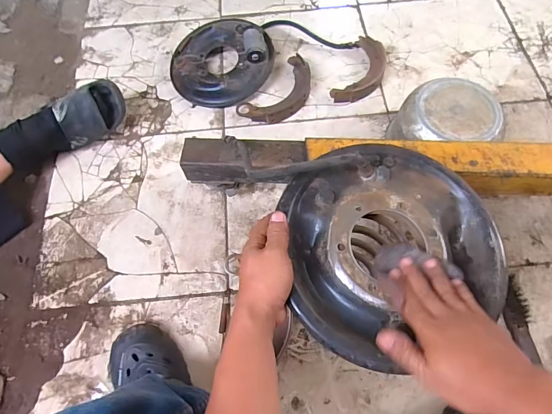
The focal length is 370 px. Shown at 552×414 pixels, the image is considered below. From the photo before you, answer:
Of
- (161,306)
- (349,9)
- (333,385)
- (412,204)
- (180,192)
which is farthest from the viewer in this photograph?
(349,9)

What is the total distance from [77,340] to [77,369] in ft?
0.171

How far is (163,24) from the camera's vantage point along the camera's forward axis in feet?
3.432

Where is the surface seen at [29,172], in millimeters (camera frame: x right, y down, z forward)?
(-546, -77, 817)

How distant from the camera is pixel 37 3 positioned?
108.7 cm

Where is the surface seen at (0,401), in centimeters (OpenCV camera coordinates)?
(-48.6, 34.4, 65.0)

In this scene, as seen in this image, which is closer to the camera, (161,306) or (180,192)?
(161,306)

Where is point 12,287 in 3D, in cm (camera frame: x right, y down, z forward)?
(-53.5, 16.4, 74.8)

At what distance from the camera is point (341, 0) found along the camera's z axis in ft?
3.492

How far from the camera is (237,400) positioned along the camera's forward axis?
294 millimetres

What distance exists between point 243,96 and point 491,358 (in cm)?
76.1

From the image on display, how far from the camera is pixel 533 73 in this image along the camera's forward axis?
919mm

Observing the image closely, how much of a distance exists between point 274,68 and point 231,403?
0.834m

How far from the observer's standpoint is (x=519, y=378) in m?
0.288

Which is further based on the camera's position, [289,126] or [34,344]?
[289,126]

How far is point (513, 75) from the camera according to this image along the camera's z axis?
0.925 metres

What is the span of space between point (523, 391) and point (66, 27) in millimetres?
1265

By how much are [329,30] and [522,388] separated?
97.0cm

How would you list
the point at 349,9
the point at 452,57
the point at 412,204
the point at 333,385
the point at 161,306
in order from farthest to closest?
the point at 349,9 > the point at 452,57 > the point at 161,306 > the point at 333,385 > the point at 412,204

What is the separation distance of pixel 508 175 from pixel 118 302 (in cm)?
75.5

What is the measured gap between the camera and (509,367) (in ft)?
0.970

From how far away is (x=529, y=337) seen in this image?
2.151ft

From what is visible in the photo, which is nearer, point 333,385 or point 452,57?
point 333,385
